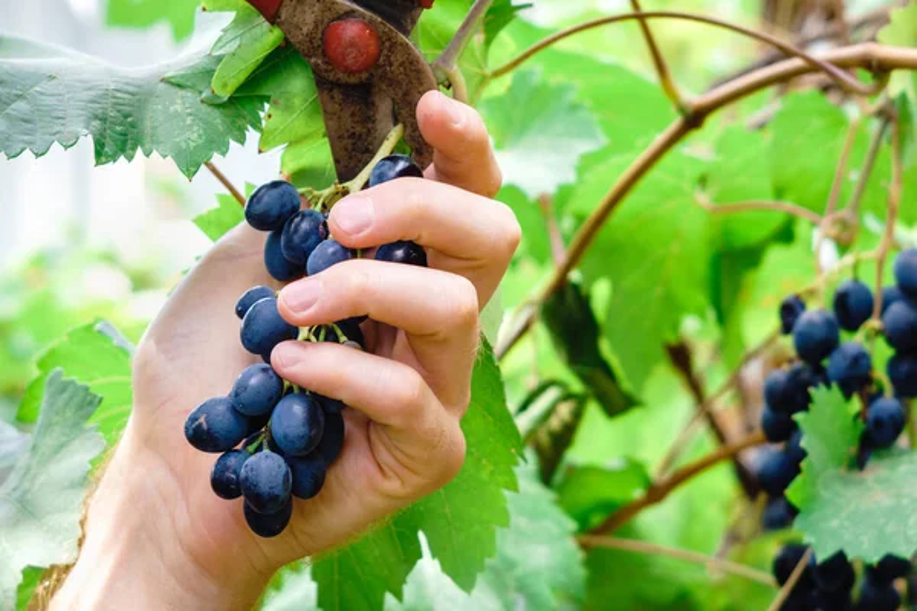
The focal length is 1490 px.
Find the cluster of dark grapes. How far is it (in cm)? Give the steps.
Position in the image: (268, 405)
Edge pixels: (249, 527), (381, 161)
Size in pixels = √((381 − 249)² + (527 − 161)²) = 389 px
Actual size ≈ 11.6 cm
Depth = focal length × actual size / size in pixels = 1490 × 11.6 / 389 = 44.4 cm
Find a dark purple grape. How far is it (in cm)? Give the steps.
Position in the image: (216, 426)
Edge pixels: (185, 431), (246, 420)
Size in pixels = √((246 − 185)² + (431 − 420)²) = 62 px
Actual size ≈ 1.8 cm
Depth = focal length × actual size / size in pixels = 1490 × 1.8 / 62 = 43.3 cm
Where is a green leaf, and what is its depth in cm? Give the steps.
Position in the image: (476, 481)
Edge pixels: (451, 576), (491, 350)
Size in pixels = √((491 − 451)² + (576 − 350)²) = 230 px
Actual size ≈ 9.0 cm
Depth = focal length × actual size / size in pixels = 1490 × 9.0 / 230 = 58.3 cm
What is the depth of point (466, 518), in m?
0.59
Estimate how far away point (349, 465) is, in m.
0.49
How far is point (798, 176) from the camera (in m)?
0.75
